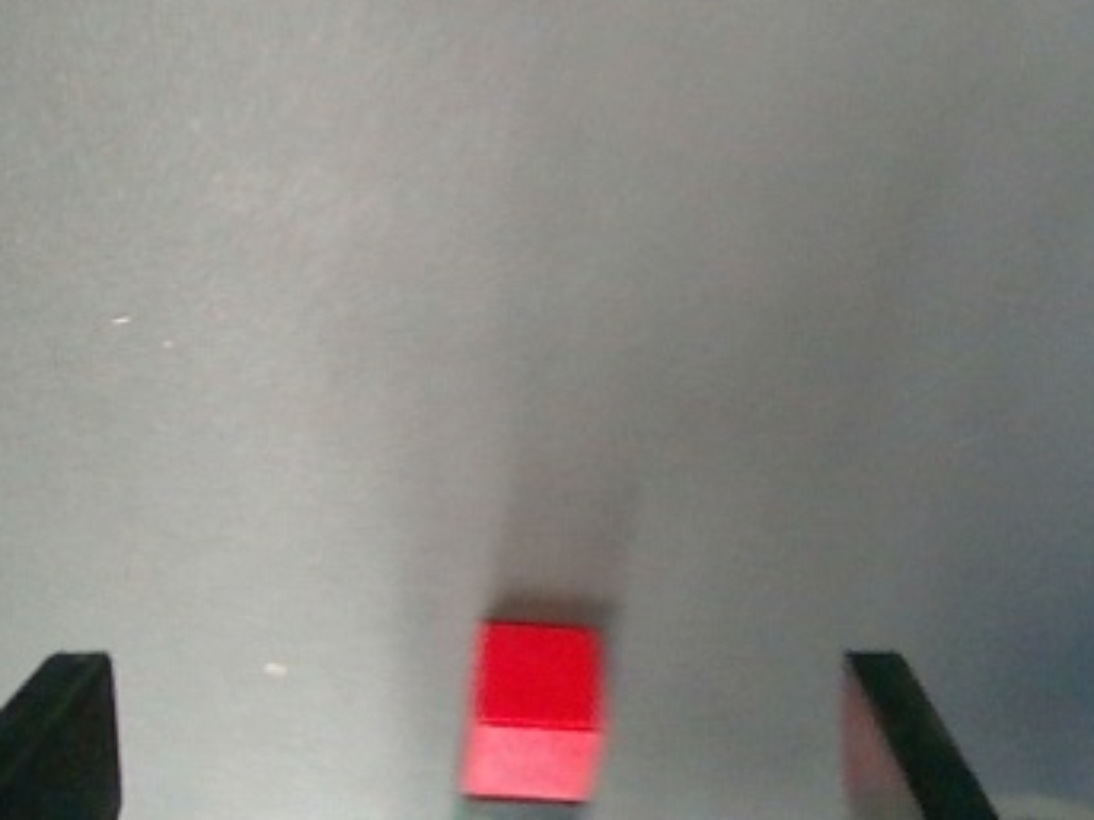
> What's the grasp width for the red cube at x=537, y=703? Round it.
It measures about 4 centimetres.
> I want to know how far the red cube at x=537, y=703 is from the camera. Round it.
The red cube at x=537, y=703 sits about 34 centimetres away.
